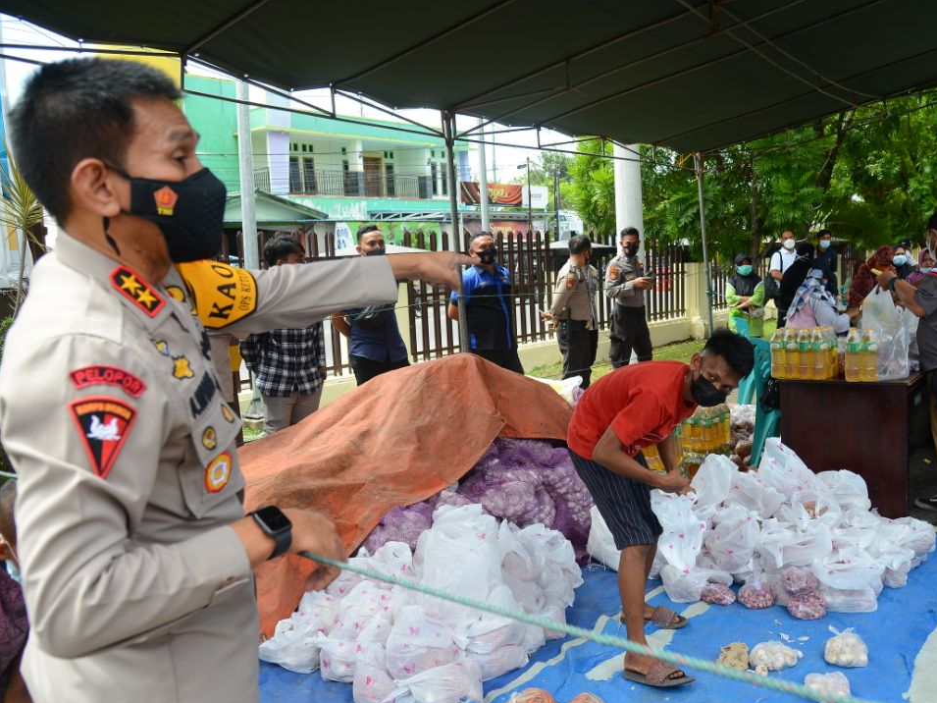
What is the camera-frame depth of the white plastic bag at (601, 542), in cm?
467.2
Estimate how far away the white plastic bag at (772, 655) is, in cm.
354.1
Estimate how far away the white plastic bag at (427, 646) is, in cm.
336.5
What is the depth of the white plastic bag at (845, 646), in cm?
354.3
